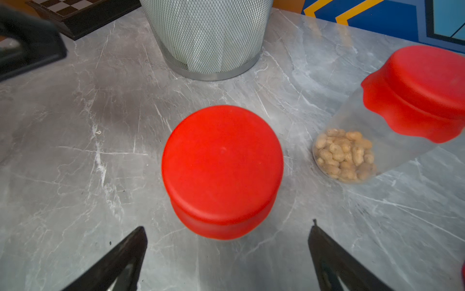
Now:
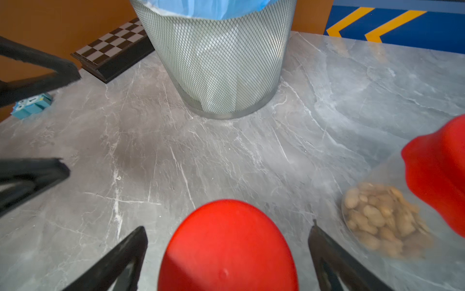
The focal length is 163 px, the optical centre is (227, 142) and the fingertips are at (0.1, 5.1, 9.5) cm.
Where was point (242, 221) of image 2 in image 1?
[236, 116]
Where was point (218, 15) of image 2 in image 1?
out of view
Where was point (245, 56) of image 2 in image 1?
[234, 9]
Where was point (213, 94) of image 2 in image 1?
[201, 50]
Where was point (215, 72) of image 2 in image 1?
[204, 24]
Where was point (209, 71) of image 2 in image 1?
[198, 22]
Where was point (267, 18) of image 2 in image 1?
out of view
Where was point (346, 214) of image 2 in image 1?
[316, 154]
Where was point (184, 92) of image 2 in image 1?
[168, 52]
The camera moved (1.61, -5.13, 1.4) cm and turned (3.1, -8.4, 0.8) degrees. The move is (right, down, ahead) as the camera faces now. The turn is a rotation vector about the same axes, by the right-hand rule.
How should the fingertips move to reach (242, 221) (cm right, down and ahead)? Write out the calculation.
In image 1: (236, 116)
Lens distortion: small
With the camera's turn undone = (236, 116) rotated by (-3.1, 8.4, -0.8) degrees = (260, 124)
Disparity in y = 124 - 221 = -97 px
Pixels from centre = 124 - 142 = -18 px
Depth = (focal length · move down - pixels from centre · move ahead) / disparity = (163 · (-5.13) - (-18) · 1.4) / (-97) = (-836.19 - (-25.2)) / (-97) = -810.99 / (-97) = 8.4 cm
Right of the camera ≈ 0.8 cm
Down from the camera ≈ 3.8 cm
Offset = (right, down, depth) - fingertips = (0.8, 3.8, 8.4) - (0.1, 5.1, 9.5) = (0.7, -1.3, -1.1) cm
Between the fingers? maybe
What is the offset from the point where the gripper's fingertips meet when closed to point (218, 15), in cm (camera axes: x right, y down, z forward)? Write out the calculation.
In image 1: out of view, so can't triangulate
Depth by eye ≈ 15.5 cm
Right of the camera ≈ -0.9 cm
Down from the camera ≈ -11.2 cm
Offset = (right, down, depth) - fingertips = (-0.9, -11.2, 15.5) - (0.1, 5.1, 9.5) = (-1.0, -16.3, 6.0) cm
Between the fingers? no
